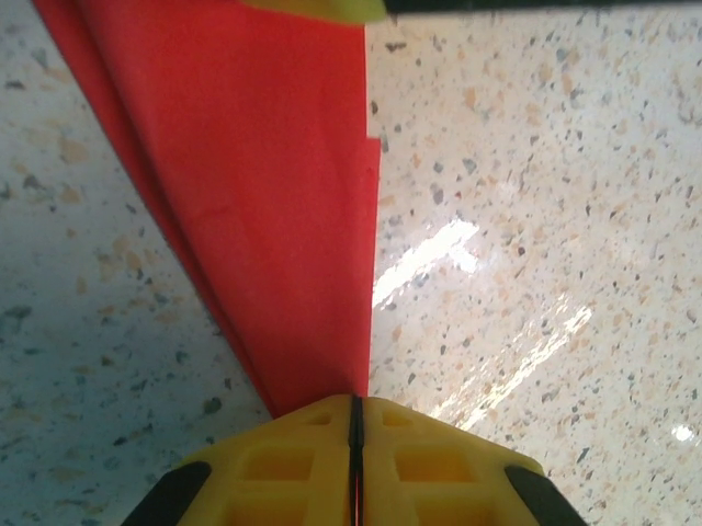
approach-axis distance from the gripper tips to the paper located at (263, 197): 6mm
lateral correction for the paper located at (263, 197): left
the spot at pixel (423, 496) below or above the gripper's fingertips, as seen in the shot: below
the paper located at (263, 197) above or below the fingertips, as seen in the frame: above
